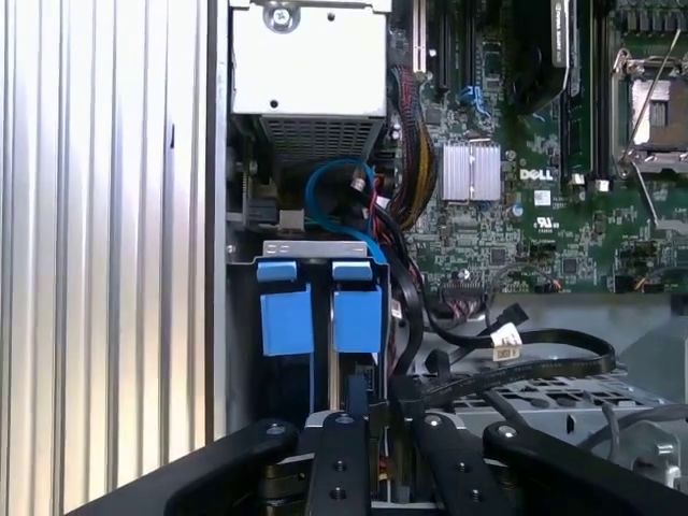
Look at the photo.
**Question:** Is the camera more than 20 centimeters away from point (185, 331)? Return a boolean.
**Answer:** true

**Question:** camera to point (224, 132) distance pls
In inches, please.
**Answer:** 6.5 inches, roughly.

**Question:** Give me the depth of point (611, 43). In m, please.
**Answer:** Its depth is about 0.328 meters.

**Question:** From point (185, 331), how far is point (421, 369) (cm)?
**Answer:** It's about 18.3 centimeters.

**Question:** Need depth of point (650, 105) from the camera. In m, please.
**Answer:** 0.330 meters.

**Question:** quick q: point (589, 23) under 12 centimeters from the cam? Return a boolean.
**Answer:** false

